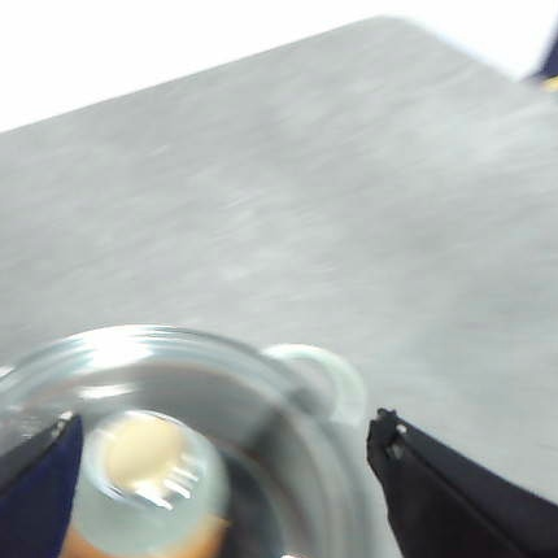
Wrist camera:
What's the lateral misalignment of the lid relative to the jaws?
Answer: 32 millimetres right
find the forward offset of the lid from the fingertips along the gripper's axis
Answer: 198 millimetres
